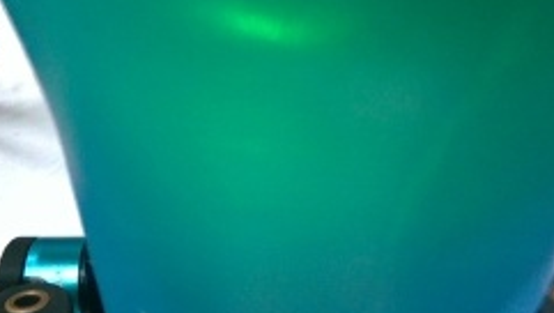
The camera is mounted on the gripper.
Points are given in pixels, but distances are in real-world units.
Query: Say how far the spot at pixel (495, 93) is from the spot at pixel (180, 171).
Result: 2.7 cm
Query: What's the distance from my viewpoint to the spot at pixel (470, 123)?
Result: 4.3 cm
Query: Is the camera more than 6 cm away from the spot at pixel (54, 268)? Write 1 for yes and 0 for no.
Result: 1
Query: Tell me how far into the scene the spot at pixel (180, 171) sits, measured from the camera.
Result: 4.5 cm
